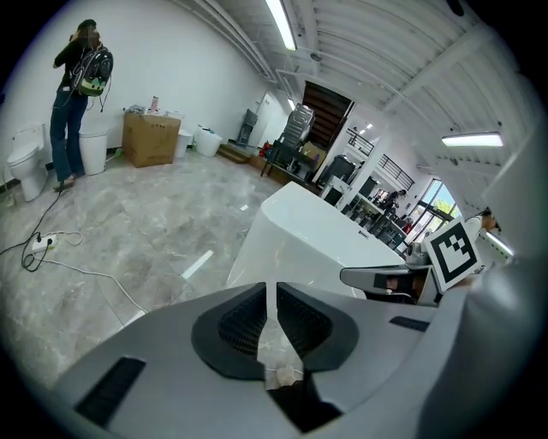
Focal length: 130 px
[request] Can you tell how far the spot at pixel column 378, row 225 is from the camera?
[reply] 8.7 ft or so.
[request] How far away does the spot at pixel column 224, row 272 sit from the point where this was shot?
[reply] I'd estimate 2.5 ft.
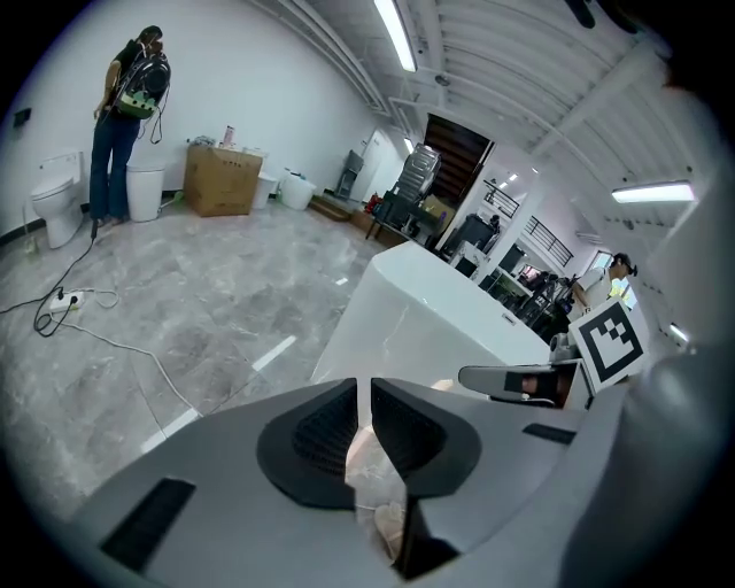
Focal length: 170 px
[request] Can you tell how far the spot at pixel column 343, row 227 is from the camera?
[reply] 9.1 ft or so.
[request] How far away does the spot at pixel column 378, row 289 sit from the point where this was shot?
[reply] I'd estimate 1.2 ft.
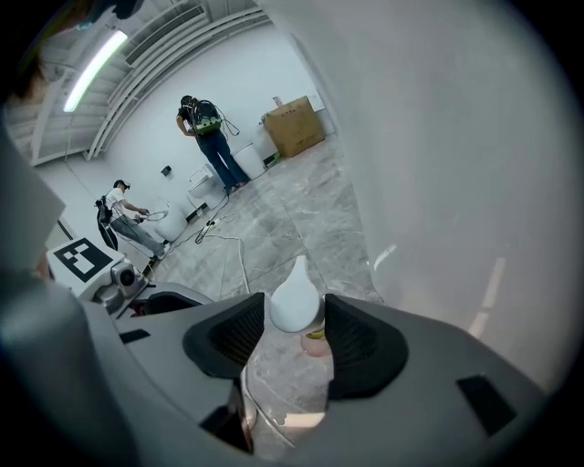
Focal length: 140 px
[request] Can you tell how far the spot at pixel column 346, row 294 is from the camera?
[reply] 1.0 ft or so.
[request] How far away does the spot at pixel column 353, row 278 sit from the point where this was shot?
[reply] I'd estimate 1.1 ft.
